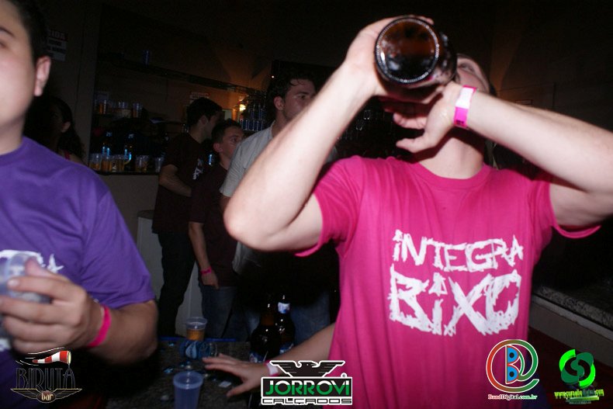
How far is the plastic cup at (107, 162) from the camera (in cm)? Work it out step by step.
Endpoints: (107, 154), (106, 172)
Actual size ≈ 11.4 cm
Size in pixels = sqrt((107 - 106)^2 + (172 - 154)^2) = 18 px
Focal length ≈ 460 px
Distance from the camera = focal length * actual size / size in pixels = 460 * 11.4 / 18 = 291.3 cm
